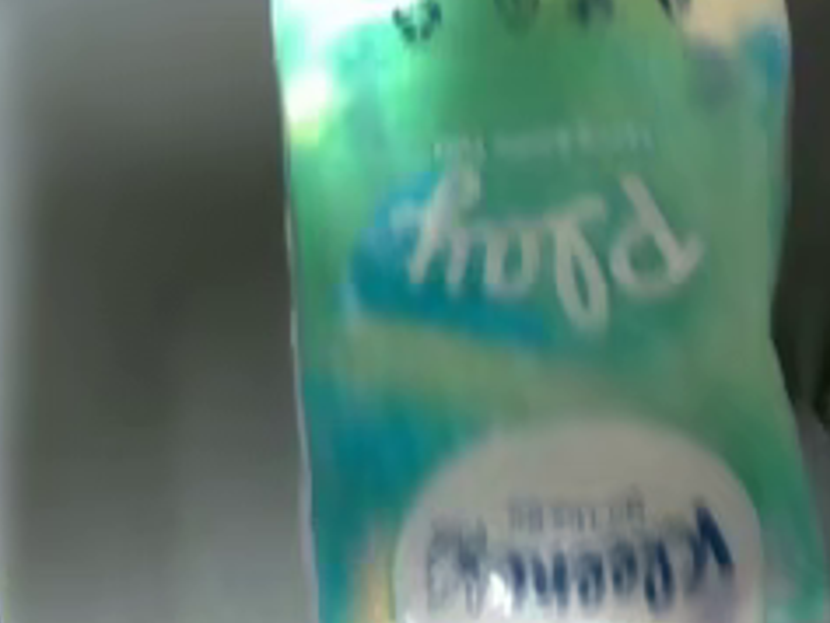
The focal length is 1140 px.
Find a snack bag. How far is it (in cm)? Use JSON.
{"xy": [530, 85], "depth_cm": 11.3}
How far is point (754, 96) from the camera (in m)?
0.12
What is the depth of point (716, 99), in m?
0.12
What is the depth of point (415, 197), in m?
0.11
